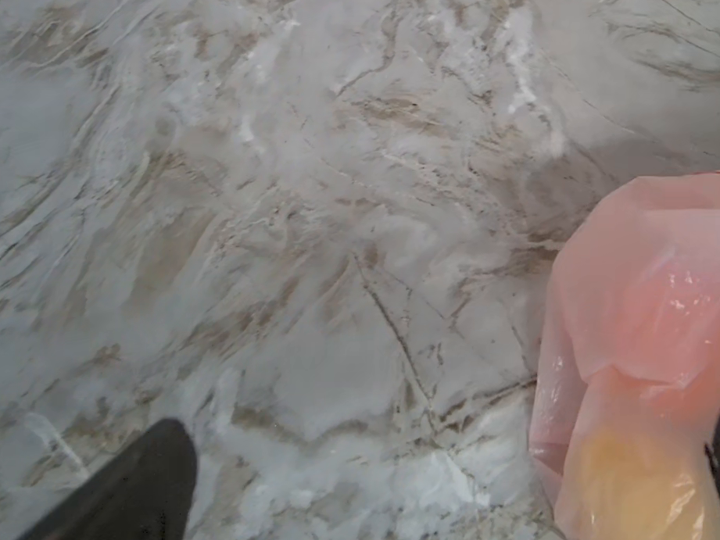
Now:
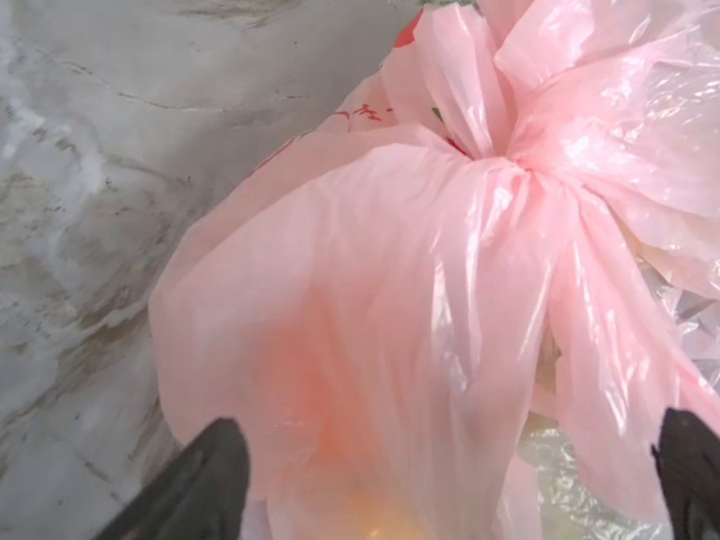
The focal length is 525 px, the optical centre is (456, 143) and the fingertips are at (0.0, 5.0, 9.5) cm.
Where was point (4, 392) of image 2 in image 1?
[478, 253]
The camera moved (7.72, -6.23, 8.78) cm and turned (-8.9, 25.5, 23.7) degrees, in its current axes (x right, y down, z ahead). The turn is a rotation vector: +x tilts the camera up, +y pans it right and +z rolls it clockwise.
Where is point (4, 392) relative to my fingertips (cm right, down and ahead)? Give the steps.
Match in image 1: (478, 253)
Lens distortion: small
With the camera's turn undone = (478, 253) rotated by (8.9, -25.5, -23.7) degrees = (270, 206)
Parallax in x = 270 - 4 = 266 px
Pixels from centre = 270 - 456 = -186 px
Depth = (focal length * move right - pixels from centre * move ahead) / parallax = (525 * 7.72 - (-186) * 8.78) / 266 = (4053 - (-1633.08)) / 266 = 5686.08 / 266 = 21.4 cm
Right of the camera ~ -18.5 cm
Down from the camera ~ 9.5 cm
From the fingertips = (right, down, depth) - fingertips = (-18.5, 9.5, 21.4) - (0.0, 5.0, 9.5) = (-18.5, 4.5, 11.9) cm
If I closed now, would that point be between the fingertips? no
